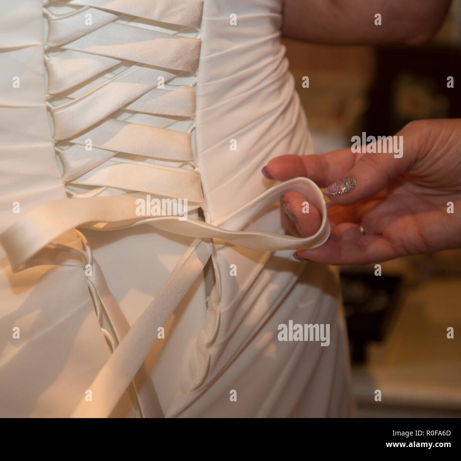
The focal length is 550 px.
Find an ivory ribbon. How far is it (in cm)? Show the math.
Pixel: (179, 277)
Edges: (13, 270), (324, 205)
Apparent size = √((324 − 13)² + (270 − 205)²) = 318 px
True size ≈ 17.0 cm
Depth = focal length × true size ÷ apparent size = 550 × 17.0 ÷ 318 = 29.4 cm
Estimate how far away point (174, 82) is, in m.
0.324
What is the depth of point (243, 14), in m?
0.327
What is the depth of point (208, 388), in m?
0.321
